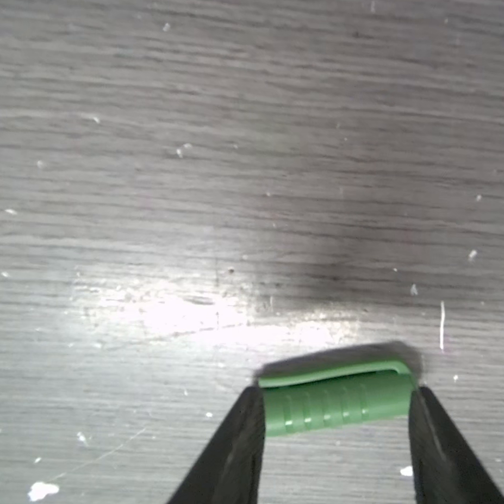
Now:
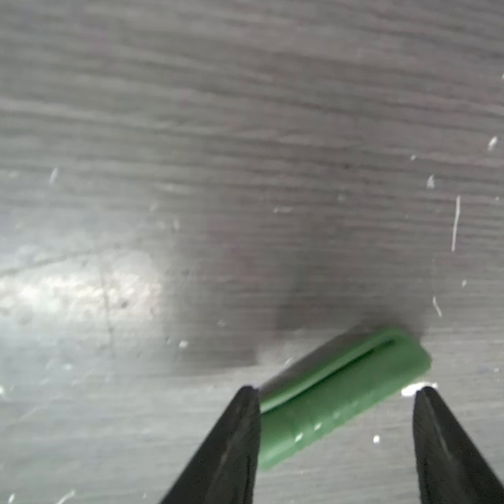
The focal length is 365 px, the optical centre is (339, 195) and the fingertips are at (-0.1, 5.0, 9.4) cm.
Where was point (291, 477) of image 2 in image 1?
out of view
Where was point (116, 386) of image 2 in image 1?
[159, 443]
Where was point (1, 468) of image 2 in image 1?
[83, 495]
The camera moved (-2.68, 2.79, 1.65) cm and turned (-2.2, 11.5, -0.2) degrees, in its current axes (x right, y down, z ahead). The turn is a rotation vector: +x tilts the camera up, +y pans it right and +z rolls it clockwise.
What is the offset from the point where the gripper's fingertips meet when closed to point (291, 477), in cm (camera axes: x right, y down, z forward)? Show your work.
Match in image 1: out of view, so can't triangulate
Depth ≈ 12.4 cm
Right of the camera ≈ -1.6 cm
Down from the camera ≈ 8.9 cm
Offset = (right, down, depth) − fingertips = (-1.6, 8.9, 12.4) − (-0.1, 5.0, 9.4) = (-1.5, 3.9, 3.0) cm
Would the fingertips close on that exact spot? no
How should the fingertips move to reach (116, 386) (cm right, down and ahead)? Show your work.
Match in image 1: (159, 443)
Lens distortion: small, but non-square pixels can throw off triangulation
Depth ≈ 10.0 cm
Right of the camera ≈ -6.1 cm
Down from the camera ≈ 4.9 cm
Offset = (right, down, depth) − fingertips = (-6.1, 4.9, 10.0) − (-0.1, 5.0, 9.4) = (-6.0, -0.1, 0.6) cm
Would the fingertips close on that exact spot? no
